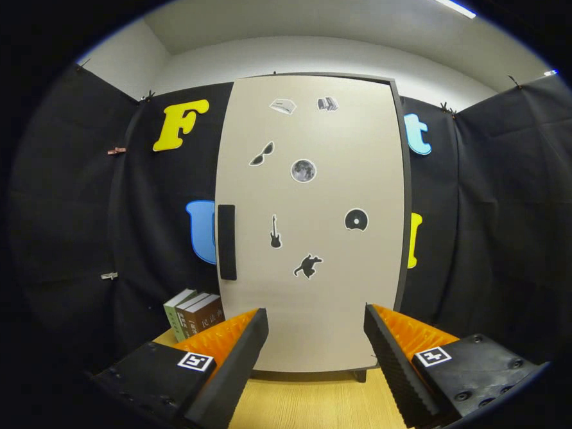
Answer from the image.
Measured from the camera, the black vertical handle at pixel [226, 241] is 0.375 metres away.
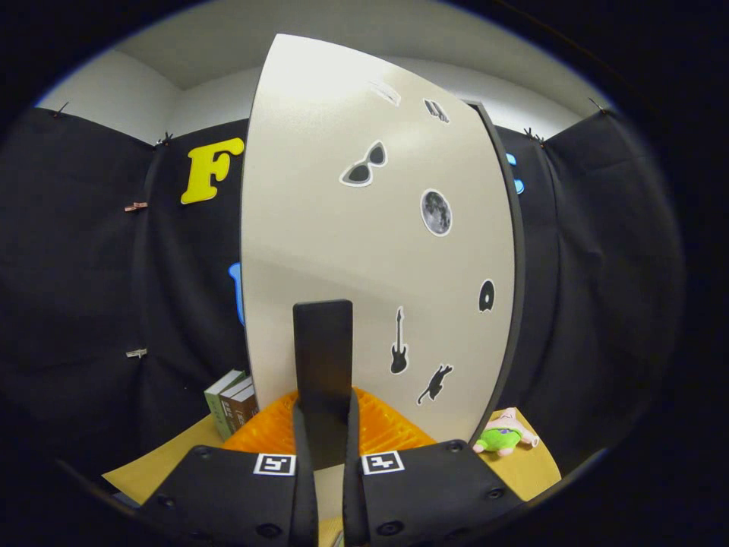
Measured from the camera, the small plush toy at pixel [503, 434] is 0.473 metres away.
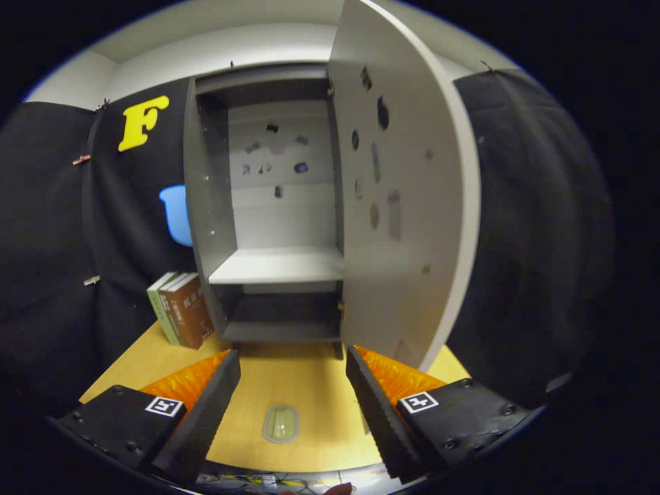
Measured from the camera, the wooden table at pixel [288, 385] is 0.486 metres away.
